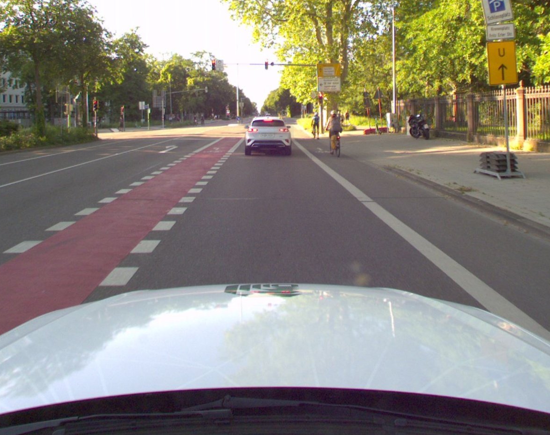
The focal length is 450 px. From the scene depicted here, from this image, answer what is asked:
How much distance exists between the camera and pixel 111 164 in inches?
566

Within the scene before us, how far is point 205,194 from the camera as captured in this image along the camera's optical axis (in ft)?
29.2

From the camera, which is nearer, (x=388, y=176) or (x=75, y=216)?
(x=75, y=216)

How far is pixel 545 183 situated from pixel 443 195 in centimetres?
187

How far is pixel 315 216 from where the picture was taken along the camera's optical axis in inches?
275

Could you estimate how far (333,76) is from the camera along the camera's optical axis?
33.9 metres

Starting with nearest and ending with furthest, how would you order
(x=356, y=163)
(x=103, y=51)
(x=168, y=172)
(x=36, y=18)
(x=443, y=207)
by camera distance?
(x=443, y=207) < (x=168, y=172) < (x=356, y=163) < (x=36, y=18) < (x=103, y=51)

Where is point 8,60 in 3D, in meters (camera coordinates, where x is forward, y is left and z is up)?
(23.76, 15.16, 8.62)

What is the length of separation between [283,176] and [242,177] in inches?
41.4

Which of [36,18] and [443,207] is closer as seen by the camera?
[443,207]

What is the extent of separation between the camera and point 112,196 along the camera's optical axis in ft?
28.4

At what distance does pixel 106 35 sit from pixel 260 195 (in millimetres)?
26460

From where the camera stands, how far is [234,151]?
19249 millimetres

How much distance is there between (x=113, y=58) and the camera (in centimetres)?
3198

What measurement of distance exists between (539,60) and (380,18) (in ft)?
82.7

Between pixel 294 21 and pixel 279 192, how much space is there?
29890 millimetres

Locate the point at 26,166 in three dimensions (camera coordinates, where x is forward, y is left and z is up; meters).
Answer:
(14.91, 8.40, 1.67)

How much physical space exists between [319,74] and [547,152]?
2235cm

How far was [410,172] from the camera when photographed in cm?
1132

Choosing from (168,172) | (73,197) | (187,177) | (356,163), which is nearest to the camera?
(73,197)

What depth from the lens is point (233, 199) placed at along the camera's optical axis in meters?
8.25

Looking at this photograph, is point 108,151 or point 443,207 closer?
point 443,207

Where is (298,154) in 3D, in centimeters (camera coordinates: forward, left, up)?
(1806, -90, 252)
